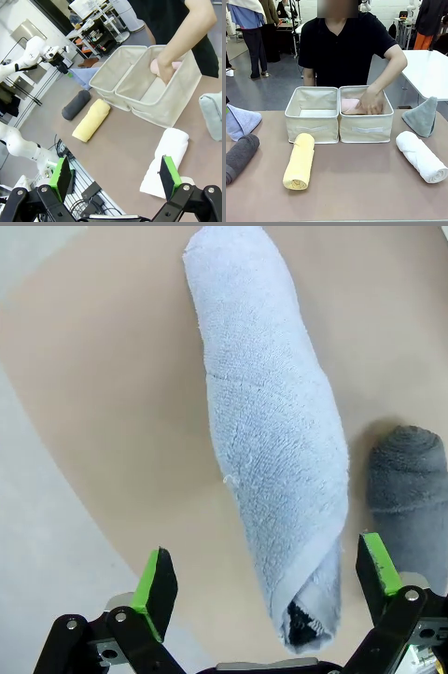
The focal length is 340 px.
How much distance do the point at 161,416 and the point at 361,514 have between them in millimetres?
208

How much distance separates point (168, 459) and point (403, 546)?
21.3 cm

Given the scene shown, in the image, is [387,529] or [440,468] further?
[387,529]

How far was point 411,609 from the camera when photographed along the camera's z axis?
0.08 m

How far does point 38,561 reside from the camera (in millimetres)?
327

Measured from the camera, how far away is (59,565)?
32.7 centimetres

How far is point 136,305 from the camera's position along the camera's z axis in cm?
24.7

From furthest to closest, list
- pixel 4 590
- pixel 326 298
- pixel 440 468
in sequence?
pixel 4 590, pixel 326 298, pixel 440 468

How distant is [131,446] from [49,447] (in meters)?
0.08

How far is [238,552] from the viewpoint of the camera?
31.9cm

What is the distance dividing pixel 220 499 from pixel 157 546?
81 mm

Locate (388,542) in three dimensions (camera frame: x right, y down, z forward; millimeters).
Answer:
(138, 77, 254)

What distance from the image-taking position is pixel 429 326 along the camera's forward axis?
24.8 centimetres

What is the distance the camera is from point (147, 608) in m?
0.10

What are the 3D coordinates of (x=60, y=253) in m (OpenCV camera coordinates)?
(-0.140, -0.167, 0.230)

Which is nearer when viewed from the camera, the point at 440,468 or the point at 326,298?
the point at 440,468

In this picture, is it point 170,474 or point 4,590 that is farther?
point 4,590

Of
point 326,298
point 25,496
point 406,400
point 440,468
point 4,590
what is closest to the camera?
point 440,468

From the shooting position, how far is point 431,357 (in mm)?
257

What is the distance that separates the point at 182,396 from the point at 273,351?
0.13 meters

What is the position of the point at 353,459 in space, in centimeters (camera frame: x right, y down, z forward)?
(11.6, 0.9, 28.8)

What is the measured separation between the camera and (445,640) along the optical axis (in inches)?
2.91

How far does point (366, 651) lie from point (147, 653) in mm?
57
